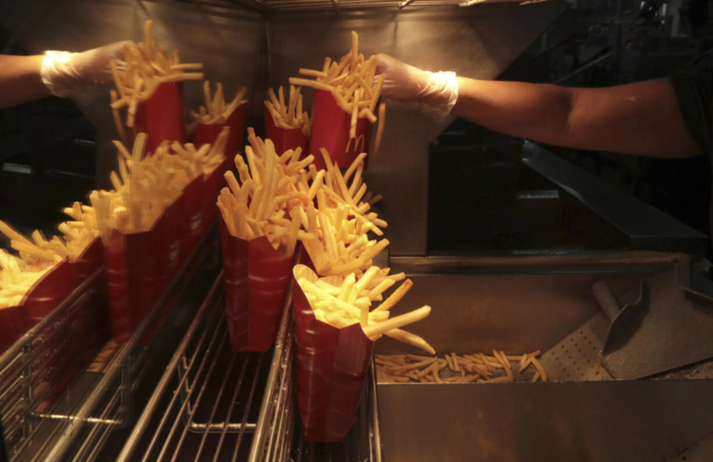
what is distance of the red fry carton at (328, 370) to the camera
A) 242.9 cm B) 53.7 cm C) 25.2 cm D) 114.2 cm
B) 53.7 cm
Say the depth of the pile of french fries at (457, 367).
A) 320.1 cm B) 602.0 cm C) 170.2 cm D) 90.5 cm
D) 90.5 cm
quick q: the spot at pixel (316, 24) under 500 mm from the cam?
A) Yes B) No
B) No
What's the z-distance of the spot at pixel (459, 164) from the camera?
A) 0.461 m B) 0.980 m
B) 0.980 m
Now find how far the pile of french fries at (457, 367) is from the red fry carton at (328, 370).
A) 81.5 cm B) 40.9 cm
B) 40.9 cm
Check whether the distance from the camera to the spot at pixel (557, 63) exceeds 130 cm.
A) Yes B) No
B) No
